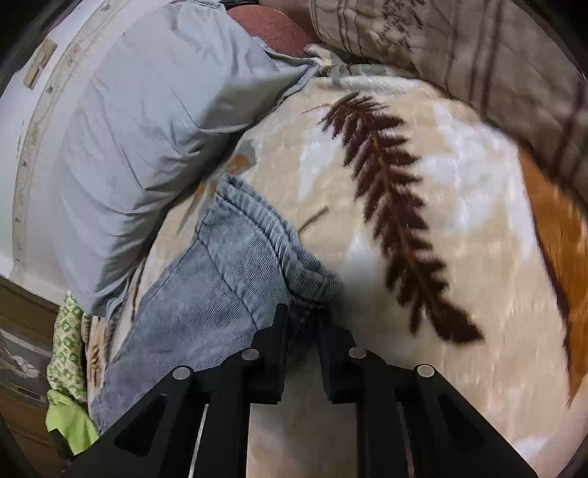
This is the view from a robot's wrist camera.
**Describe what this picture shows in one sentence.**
A dark gripper reaches toward a bunched blue-grey denim-like cloth on a fuzzy cream blanket with a brown leaf design, with pillows or cushions around it.

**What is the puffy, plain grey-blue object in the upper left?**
It looks like a pillow in a plain grey-blue cover.

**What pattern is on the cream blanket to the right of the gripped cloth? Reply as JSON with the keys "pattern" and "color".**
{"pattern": "leaf or fern frond", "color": "dark brown"}

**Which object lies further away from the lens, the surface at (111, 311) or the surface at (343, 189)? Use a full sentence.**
Of the two, the surface at (111, 311) and the surface at (343, 189), the farther is the surface at (111, 311).

